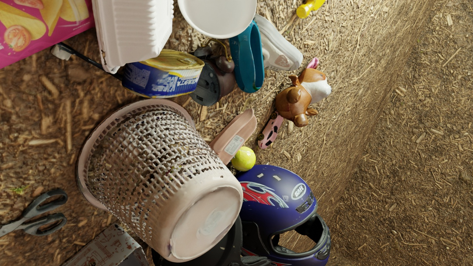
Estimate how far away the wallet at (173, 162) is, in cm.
70.0
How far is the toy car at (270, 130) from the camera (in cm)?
98.7
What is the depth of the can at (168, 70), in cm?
50.9
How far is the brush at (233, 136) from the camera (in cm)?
79.4
